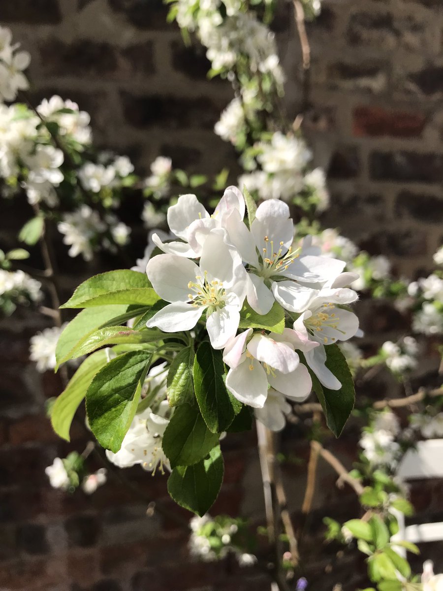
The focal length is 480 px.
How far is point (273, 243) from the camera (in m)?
0.513
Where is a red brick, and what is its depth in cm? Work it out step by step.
Position in the image: (387, 123)
Edge pixels: (352, 120), (424, 125)
Span in pixels = sqrt((424 - 352)**2 + (125 - 120)**2) = 72 px
Actual span ~ 16.8 cm
Depth = focal length * actual span / span in pixels = 480 * 16.8 / 72 = 112.0 cm
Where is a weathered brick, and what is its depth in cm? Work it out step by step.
Position in the image: (169, 112)
Edge pixels: (123, 107), (218, 115)
Span in pixels = sqrt((218 - 123)**2 + (115 - 107)**2) = 95 px
Actual span ~ 20.0 cm
Depth = focal length * actual span / span in pixels = 480 * 20.0 / 95 = 101.1 cm
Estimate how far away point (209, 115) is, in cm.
104.0
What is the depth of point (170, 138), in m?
1.024
